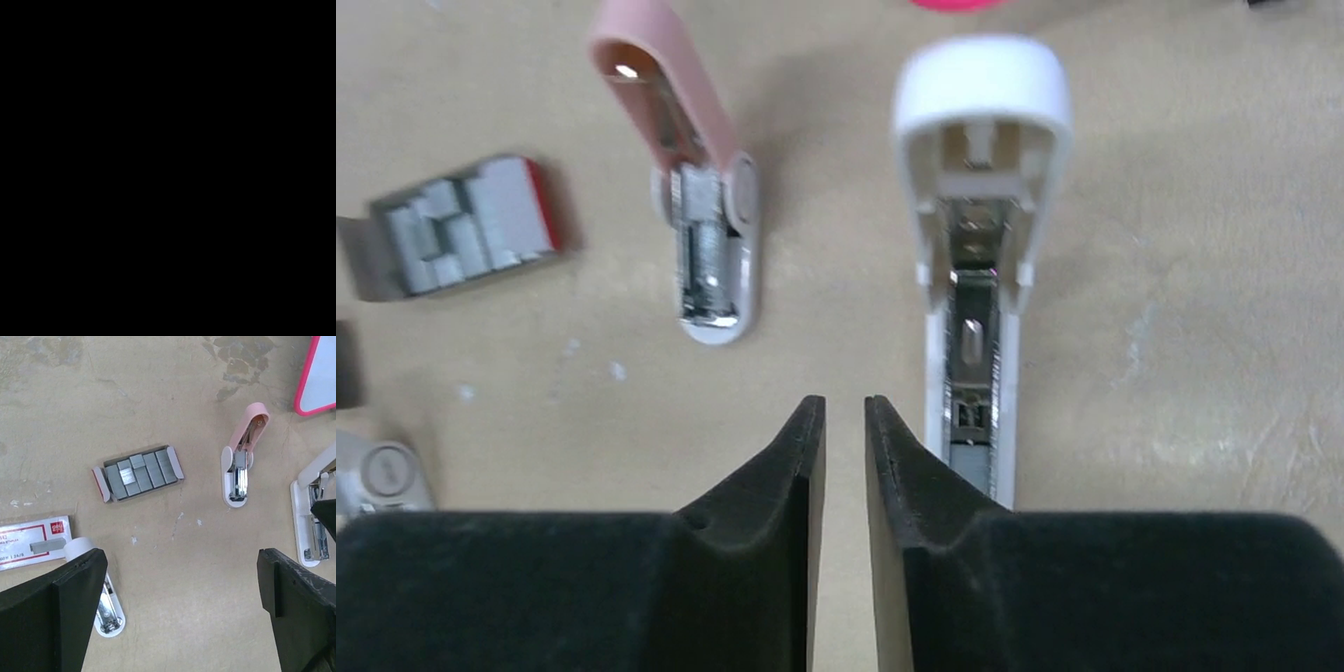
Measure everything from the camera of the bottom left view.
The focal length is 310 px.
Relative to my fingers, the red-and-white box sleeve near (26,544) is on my left.
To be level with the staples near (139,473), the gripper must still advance 0.146 m.
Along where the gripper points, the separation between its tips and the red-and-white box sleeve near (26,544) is 0.067 m.
